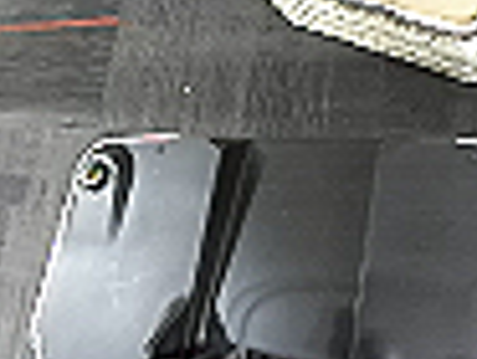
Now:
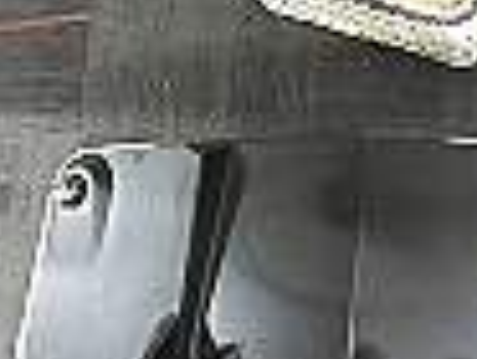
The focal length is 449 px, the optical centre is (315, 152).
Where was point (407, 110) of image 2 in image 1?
[419, 120]
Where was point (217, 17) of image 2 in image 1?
[240, 26]
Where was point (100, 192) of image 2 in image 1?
[120, 179]
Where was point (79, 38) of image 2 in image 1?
[105, 40]
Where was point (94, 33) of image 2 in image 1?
[120, 36]
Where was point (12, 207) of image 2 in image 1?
[28, 199]
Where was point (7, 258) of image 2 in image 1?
[18, 248]
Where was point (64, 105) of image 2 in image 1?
[85, 102]
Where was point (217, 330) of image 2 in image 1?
[227, 315]
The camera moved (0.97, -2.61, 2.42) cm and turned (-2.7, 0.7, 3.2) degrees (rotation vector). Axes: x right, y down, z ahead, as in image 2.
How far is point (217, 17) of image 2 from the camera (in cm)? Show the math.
Match in image 1: (240, 26)
Lens distortion: small
Without the rotation = (240, 26) rotated by (2.7, -0.7, -3.2) degrees = (226, 7)
Parallax in y = 7 - 17 = -10 px
Pixels from centre = 7 - 152 = -145 px
Depth = (focal length · move down - pixels from centre · move ahead) / parallax = (449 · (-2.61) - (-145) · 2.42) / (-10) = (-1171.89 - (-350.9)) / (-10) = -820.99 / (-10) = 82.1 cm
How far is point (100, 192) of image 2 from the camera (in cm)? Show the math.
Match in image 1: (120, 179)
Lens distortion: small
Without the rotation = (120, 179) rotated by (2.7, -0.7, -3.2) degrees = (115, 169)
Parallax in y = 169 - 192 = -23 px
Pixels from centre = 169 - 152 = 17 px
Depth = (focal length · move down - pixels from centre · move ahead) / parallax = (449 · (-2.61) - 17 · 2.42) / (-23) = (-1171.89 - 41.14) / (-23) = -1213.03 / (-23) = 52.7 cm
